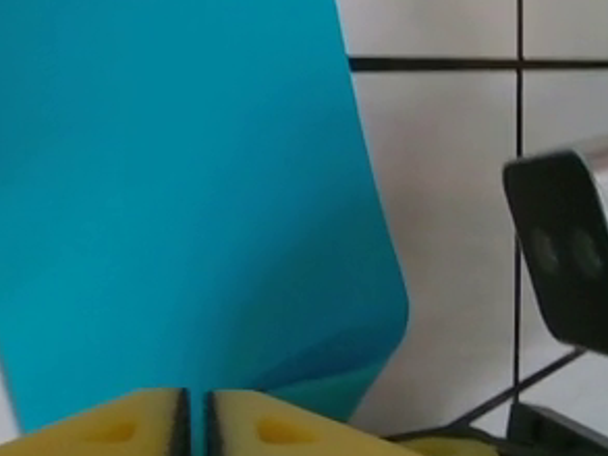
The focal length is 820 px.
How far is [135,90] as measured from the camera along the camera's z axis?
5.51 inches

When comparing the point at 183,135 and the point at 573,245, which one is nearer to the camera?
the point at 183,135

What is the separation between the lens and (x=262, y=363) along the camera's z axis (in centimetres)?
17.5

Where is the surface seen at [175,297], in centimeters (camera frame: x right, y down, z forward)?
(-2.4, 1.3, 15.4)

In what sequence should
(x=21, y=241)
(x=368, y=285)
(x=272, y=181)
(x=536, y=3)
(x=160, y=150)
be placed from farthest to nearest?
(x=536, y=3)
(x=368, y=285)
(x=272, y=181)
(x=160, y=150)
(x=21, y=241)

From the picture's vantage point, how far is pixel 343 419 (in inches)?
7.84

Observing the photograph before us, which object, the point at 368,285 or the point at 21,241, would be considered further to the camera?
the point at 368,285

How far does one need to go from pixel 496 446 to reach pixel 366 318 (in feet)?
0.13

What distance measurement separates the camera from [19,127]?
12.3 cm

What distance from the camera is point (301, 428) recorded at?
83 mm

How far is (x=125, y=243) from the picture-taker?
143 millimetres

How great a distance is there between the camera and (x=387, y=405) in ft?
0.70

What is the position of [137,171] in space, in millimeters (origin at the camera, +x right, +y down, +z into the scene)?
(-29, -10, 143)

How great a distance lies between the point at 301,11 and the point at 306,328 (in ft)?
0.23

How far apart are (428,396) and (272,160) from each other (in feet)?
0.30

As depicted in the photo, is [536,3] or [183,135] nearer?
[183,135]

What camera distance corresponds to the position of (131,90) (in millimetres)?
139

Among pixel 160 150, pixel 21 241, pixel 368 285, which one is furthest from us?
pixel 368 285

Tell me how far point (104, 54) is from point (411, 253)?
4.26 inches

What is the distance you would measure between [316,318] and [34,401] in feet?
0.24

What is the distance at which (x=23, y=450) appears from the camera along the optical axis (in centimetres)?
7.5

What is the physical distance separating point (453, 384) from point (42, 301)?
14.1cm

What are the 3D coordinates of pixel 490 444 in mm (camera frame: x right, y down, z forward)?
(38, 44, 183)
